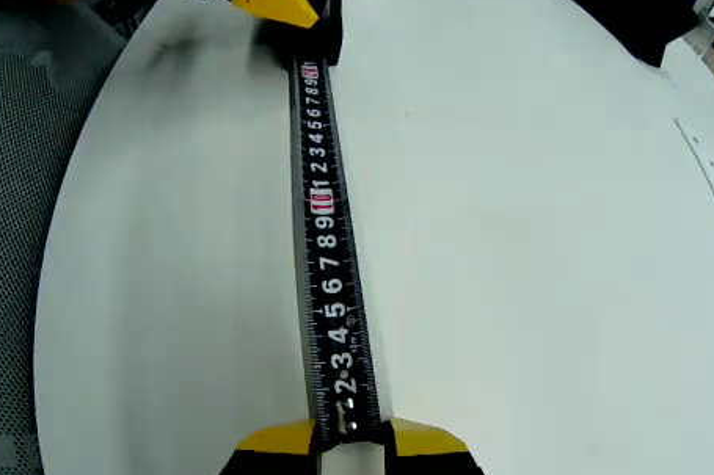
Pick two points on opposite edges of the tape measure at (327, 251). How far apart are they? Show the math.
Actual size ≈ 2.5 cm
Endpoints: (296, 256), (355, 248)
Size in the image = √((355 - 296)² + (256 - 248)²) = 60 px
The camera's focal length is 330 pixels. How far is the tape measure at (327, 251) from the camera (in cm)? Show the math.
Distance from the camera = focal length · actual size / size in the image = 330 · 2.5 / 60 = 13.8 cm
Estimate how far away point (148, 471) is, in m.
0.12
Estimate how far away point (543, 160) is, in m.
0.17
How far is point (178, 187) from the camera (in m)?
0.17
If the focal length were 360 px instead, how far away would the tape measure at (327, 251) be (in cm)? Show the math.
Distance from the camera = focal length · actual size / size in the image = 360 · 2.5 / 60 = 15.0 cm
